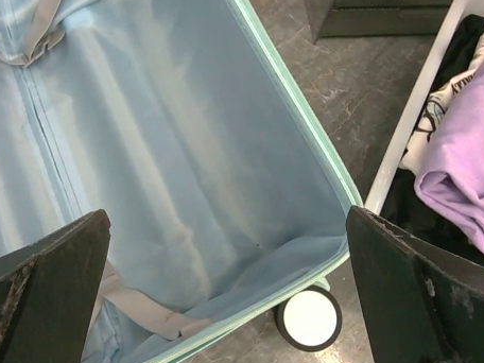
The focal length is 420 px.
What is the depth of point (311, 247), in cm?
33.9
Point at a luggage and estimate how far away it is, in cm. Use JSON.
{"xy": [97, 67], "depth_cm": 44.6}
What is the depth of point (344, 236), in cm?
31.9
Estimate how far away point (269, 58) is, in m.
0.358
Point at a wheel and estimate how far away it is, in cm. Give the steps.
Position in the image: (307, 318)
Endpoints: (283, 337), (339, 305)
Apparent span = √((339 - 283)² + (337 - 305)²) = 64 px
True span ≈ 5.5 cm
Depth = focal length · true span / apparent span = 420 · 5.5 / 64 = 36.1 cm
